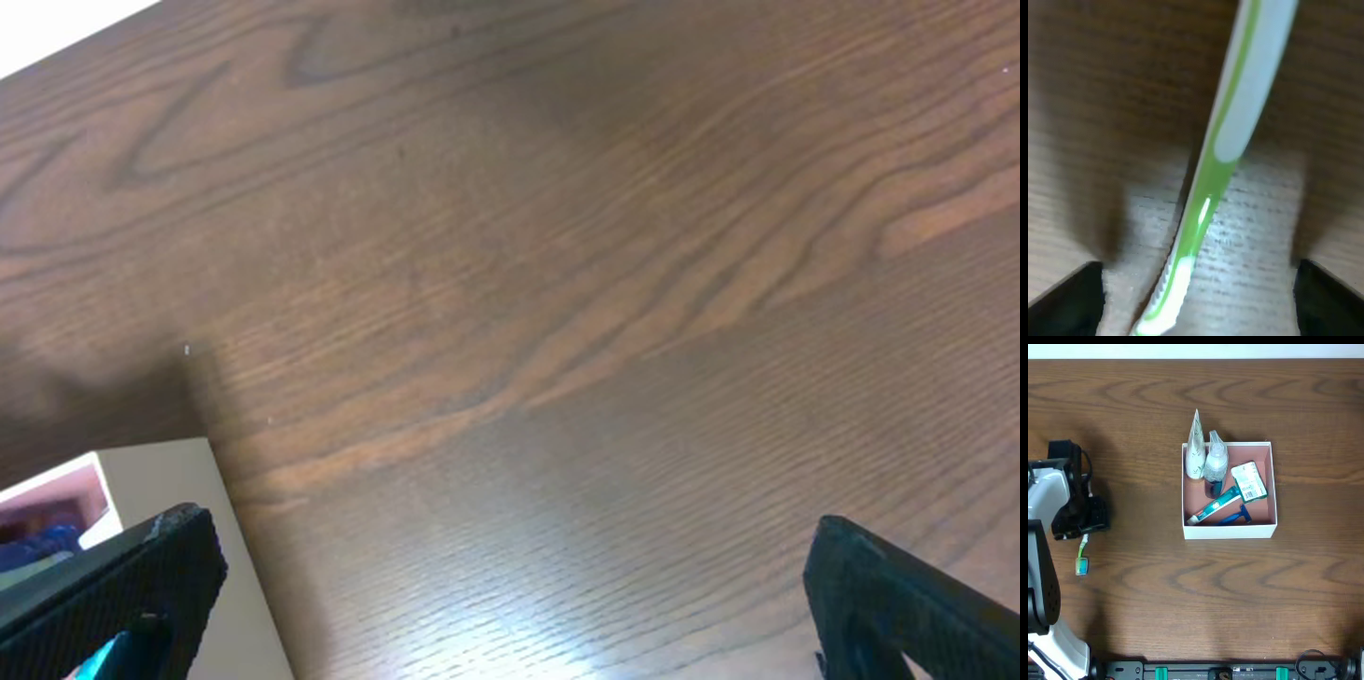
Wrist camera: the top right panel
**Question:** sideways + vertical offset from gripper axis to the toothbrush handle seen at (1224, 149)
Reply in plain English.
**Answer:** Centering the claw on the toothbrush handle seen at (1224, 149) means moving it 0.9 centimeters right and 4.5 centimeters up.

